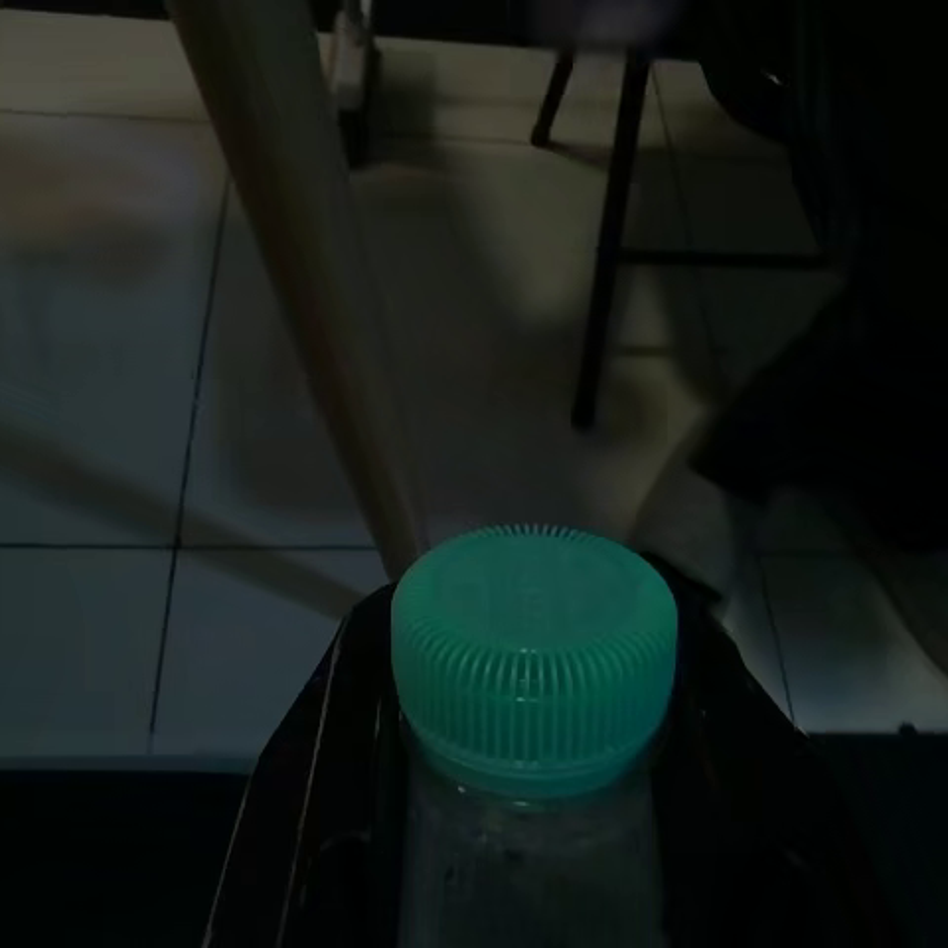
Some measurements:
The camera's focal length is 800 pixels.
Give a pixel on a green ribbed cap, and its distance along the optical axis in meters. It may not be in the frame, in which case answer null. (536, 652), 0.064 metres
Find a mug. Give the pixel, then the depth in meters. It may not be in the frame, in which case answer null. null
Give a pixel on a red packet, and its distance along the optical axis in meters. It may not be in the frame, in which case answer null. null
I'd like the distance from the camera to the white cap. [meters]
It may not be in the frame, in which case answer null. null
